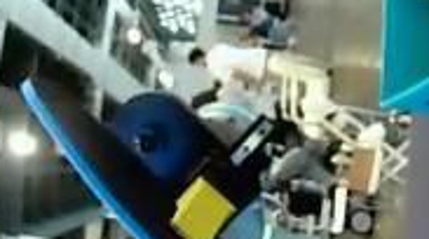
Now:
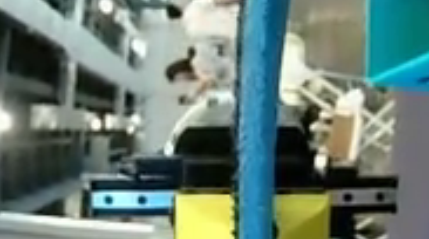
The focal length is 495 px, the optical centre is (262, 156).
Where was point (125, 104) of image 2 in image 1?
hidden
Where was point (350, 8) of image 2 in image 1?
[373, 48]
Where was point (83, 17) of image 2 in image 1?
[110, 46]
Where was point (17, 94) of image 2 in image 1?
[43, 119]
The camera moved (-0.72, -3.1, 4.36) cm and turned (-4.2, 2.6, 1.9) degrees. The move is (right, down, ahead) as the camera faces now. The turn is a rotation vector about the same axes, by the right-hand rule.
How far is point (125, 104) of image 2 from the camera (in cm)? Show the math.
In image 1: hidden, so can't triangulate
Depth by eye ≈ 766.9 cm
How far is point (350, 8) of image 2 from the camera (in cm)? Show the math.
In image 1: (373, 48)
Lens distortion: too large to triangulate
Depth by eye ≈ 395.6 cm
